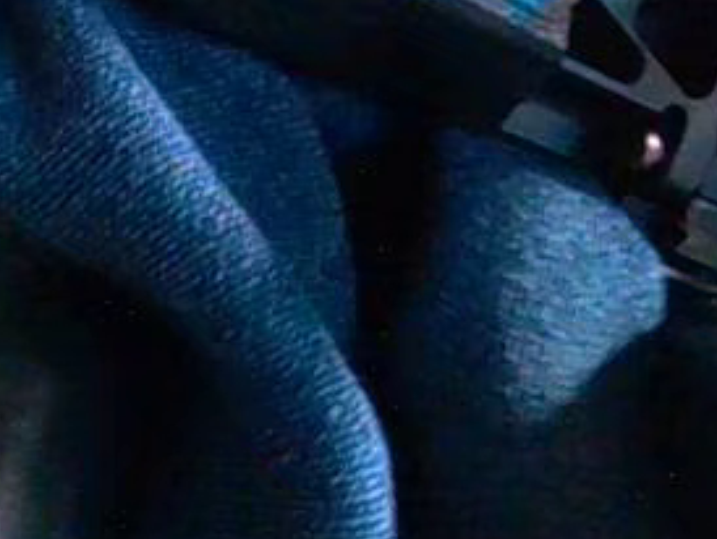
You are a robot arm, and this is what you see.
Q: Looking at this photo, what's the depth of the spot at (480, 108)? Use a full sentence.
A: Looking through the camera, the spot at (480, 108) is about 9.4 centimetres away.
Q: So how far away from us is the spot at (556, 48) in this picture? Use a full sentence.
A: Measured from the camera, the spot at (556, 48) is 9.1 centimetres away.
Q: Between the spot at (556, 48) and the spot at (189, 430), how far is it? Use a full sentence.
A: The spot at (556, 48) lies at a distance from the spot at (189, 430) of about 4.4 centimetres.
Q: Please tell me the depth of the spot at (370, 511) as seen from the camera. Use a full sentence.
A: In this image, the depth of the spot at (370, 511) is roughly 7.6 centimetres.
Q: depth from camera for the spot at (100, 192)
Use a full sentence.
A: The picture puts the spot at (100, 192) at a depth of 7.3 centimetres.
